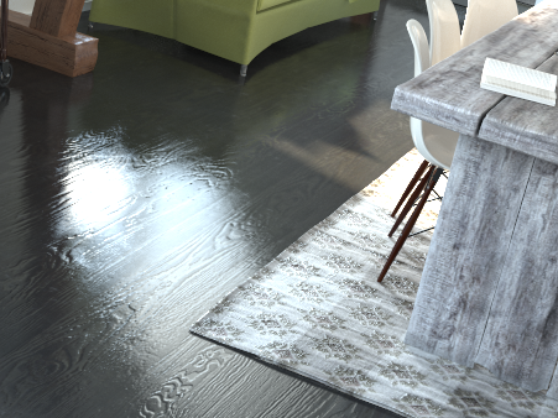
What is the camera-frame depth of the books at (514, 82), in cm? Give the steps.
Opposite edges: (481, 72), (555, 91)
Actual size across the line of sight ≈ 20.9 cm
Size in pixels = √((555 − 481)² + (91 − 72)²) = 76 px
Focal length ≈ 1100 px
Depth = focal length × actual size ÷ size in pixels = 1100 × 20.9 ÷ 76 = 302.5 cm
